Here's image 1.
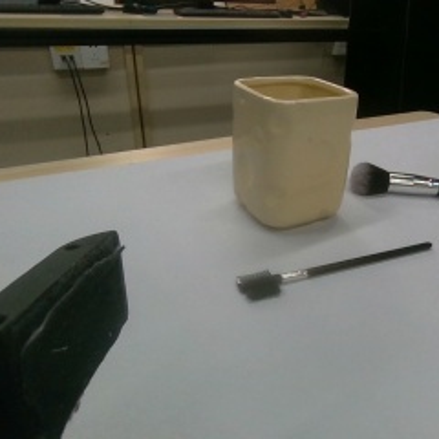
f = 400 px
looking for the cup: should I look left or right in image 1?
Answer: Right.
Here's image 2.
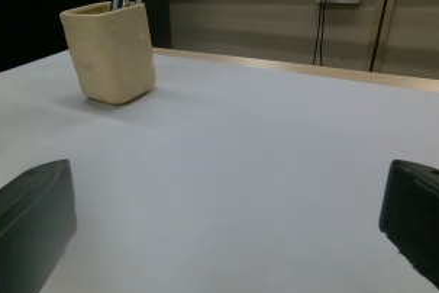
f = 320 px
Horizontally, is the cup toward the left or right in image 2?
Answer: Left.
